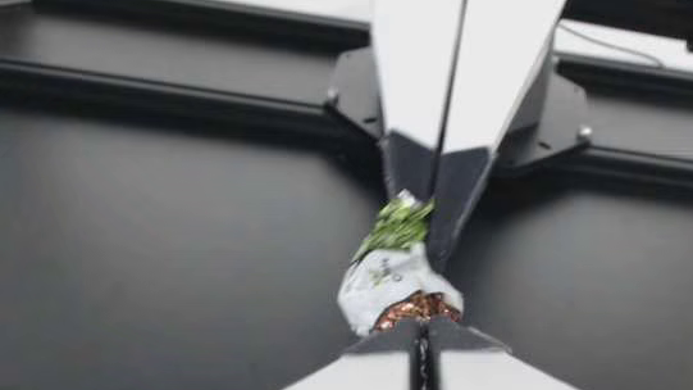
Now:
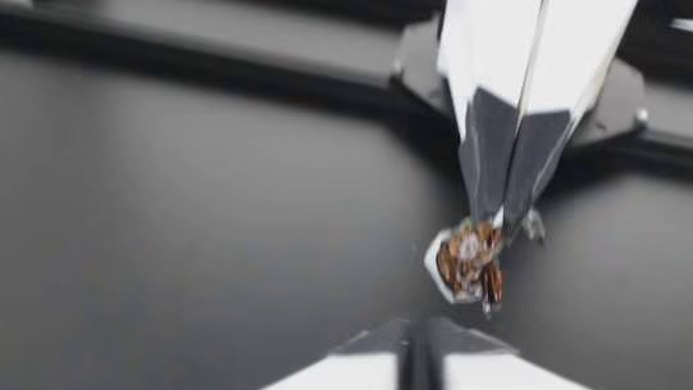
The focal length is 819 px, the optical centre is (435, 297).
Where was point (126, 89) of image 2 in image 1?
[48, 131]
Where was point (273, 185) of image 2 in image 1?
[205, 223]
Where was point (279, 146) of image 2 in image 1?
[212, 183]
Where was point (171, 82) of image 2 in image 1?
[96, 122]
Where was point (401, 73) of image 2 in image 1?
[335, 100]
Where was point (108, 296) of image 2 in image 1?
[26, 354]
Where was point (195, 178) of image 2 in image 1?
[122, 221]
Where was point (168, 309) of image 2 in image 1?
[92, 364]
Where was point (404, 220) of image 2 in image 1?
[344, 252]
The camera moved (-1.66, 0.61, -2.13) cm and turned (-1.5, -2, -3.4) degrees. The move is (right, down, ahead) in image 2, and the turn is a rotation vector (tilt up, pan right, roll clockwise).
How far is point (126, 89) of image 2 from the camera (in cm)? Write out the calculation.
Match in image 1: (48, 131)
Lens distortion: small
With the camera's turn undone = (48, 131) rotated by (1.5, 2, 3.4) degrees = (91, 90)
Shift in x = 91 − 126 = -35 px
Pixels from centre = 91 − 435 = -344 px
Depth = (focal length × move right − pixels from centre × move ahead) ÷ shift = (819 × (-1.66) − (-344) × (-2.13)) ÷ (-35) = (-1359.54 − 732.72) ÷ (-35) = -2092.26 ÷ (-35) = 59.8 cm
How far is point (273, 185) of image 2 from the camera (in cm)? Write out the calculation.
Match in image 1: (205, 223)
Lens distortion: small
With the camera's turn undone = (205, 223) rotated by (1.5, 2, 3.4) degrees = (240, 190)
Shift in x = 240 − 273 = -33 px
Pixels from centre = 240 − 435 = -195 px
Depth = (focal length × move right − pixels from centre × move ahead) ÷ shift = (819 × (-1.66) − (-195) × (-2.13)) ÷ (-33) = (-1359.54 − 415.35) ÷ (-33) = -1774.89 ÷ (-33) = 53.8 cm
